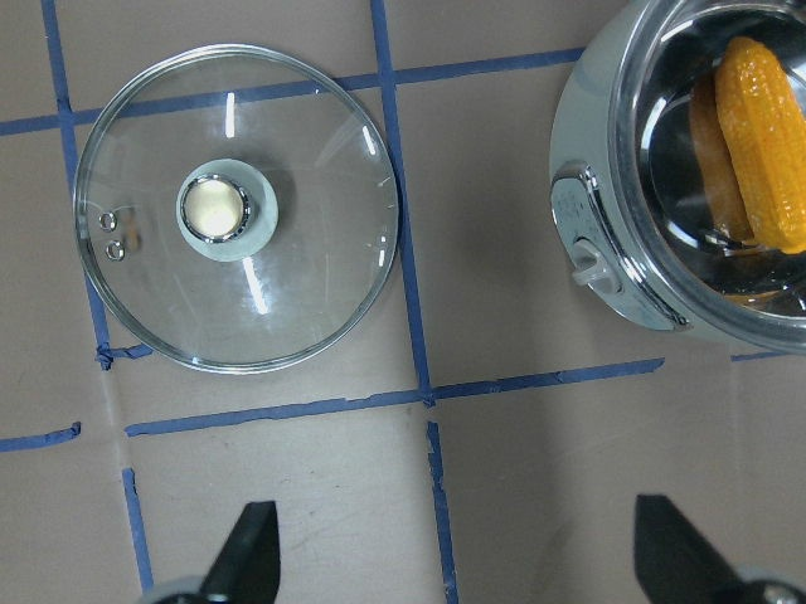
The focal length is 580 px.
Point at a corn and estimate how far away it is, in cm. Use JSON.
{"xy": [720, 185], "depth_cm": 38.7}
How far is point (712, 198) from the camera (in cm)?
38.8
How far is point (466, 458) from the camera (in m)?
0.45
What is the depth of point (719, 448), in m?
0.45
